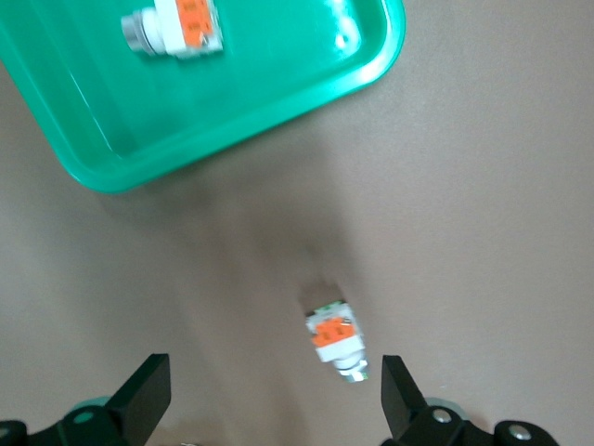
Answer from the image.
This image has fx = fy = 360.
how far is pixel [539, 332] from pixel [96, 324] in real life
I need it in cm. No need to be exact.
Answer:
Approximately 40 cm
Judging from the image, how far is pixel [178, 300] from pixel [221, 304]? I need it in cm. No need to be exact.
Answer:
Approximately 4 cm
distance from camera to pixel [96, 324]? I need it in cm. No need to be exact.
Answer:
Approximately 34 cm
